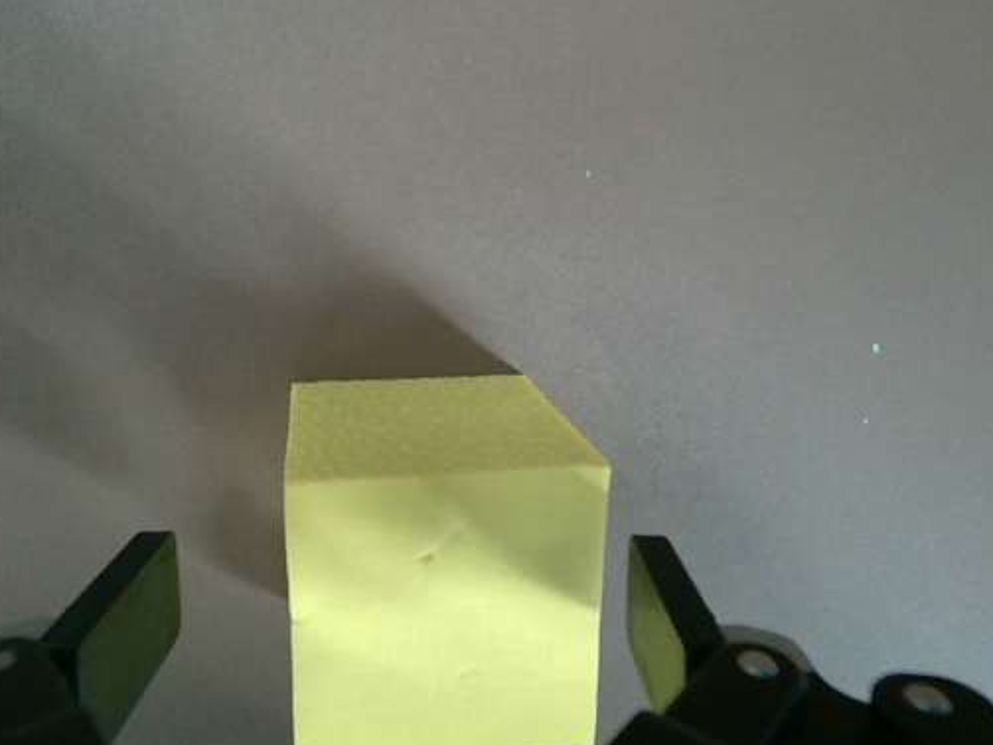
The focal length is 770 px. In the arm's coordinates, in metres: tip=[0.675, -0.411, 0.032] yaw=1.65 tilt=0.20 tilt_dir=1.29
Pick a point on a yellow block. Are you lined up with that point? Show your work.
Yellow block: at (443, 568)
Spot straight below the gripper: (402, 578)
Offset right in the image ≈ 0.004 m
Offset up in the image ≈ 0.016 m
Image right, in the arm's axes = (cos(yaw), sin(yaw)) = (cos(1.65), sin(1.65)) = (-0.079, 0.997)
Image up, in the arm's axes = (-sin(yaw), cos(yaw)) = (-0.997, -0.079)
Move = offset right × image right + offset up × image up = 0.004 × (-0.079, 0.997) + 0.016 × (-0.997, -0.079) = (-0.016, 0.003) m
Target = tip + move = (0.675, -0.411) + (-0.016, 0.003) = (0.659, -0.408) m
Distance to move = √((-0.016)² + 0.003²) = 0.016 m
Lined up (within 0.02 m)? 0.016 < 0.02, so yes
